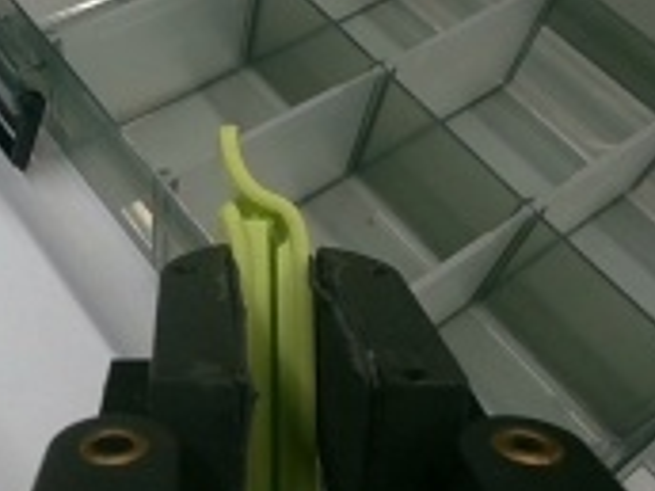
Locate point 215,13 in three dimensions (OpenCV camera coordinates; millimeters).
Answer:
(-30, -62, 219)

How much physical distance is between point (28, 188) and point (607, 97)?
6.50 inches

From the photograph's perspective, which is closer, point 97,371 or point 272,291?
point 272,291

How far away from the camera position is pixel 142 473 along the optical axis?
2.47 inches

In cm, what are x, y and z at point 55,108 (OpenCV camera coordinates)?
(-6.8, -3.4, 20.0)

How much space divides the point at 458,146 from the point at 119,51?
0.09 metres

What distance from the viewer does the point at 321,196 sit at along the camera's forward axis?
22.7 cm

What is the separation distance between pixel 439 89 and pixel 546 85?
0.137 feet

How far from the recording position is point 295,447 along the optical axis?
8.7 centimetres

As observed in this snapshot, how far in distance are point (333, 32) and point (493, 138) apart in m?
0.07

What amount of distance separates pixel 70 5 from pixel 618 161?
0.16 m

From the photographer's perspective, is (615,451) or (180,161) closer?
(615,451)

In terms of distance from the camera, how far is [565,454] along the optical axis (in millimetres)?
71

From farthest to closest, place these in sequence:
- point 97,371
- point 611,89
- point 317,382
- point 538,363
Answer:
point 611,89, point 538,363, point 97,371, point 317,382

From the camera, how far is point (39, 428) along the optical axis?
178 millimetres

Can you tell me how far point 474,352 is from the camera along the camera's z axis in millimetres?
210

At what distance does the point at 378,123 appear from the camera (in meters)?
0.21

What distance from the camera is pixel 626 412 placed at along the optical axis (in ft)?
0.63

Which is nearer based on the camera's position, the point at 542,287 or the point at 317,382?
the point at 317,382

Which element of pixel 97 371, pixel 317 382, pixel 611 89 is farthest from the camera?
pixel 611 89

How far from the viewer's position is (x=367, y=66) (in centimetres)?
20.5

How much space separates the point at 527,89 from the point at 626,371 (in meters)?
0.10

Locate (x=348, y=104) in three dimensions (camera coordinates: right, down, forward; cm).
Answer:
(0.4, -3.3, 20.1)
